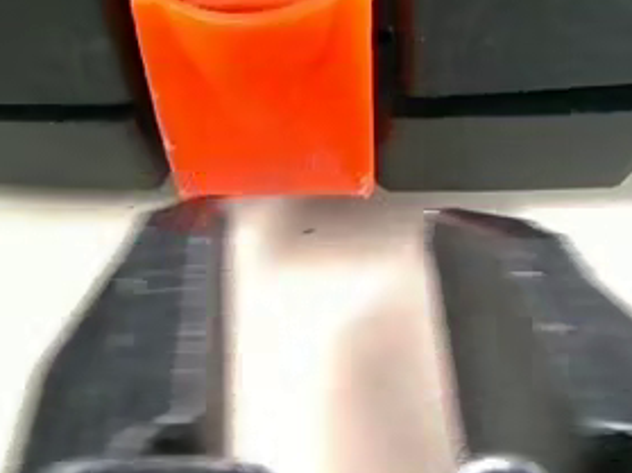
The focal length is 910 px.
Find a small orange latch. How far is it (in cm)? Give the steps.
Pixel: (257, 75)
Endpoints: (145, 74), (374, 67)
Size in the image = √((374 − 145)² + (74 − 67)²) = 229 px
Real size ≈ 2.5 cm
Distance from the camera = focal length × real size / size in the image = 910 × 2.5 / 229 = 9.9 cm
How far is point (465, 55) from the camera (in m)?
0.107
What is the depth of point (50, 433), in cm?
6.6
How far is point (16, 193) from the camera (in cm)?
14.7
